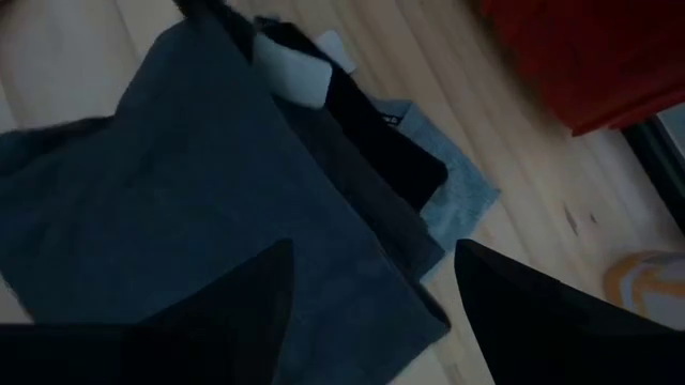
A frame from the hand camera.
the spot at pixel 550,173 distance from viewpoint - 0.32 m
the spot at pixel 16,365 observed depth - 0.04 m
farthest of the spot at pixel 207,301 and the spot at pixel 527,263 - the spot at pixel 527,263
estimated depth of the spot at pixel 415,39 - 0.34 m
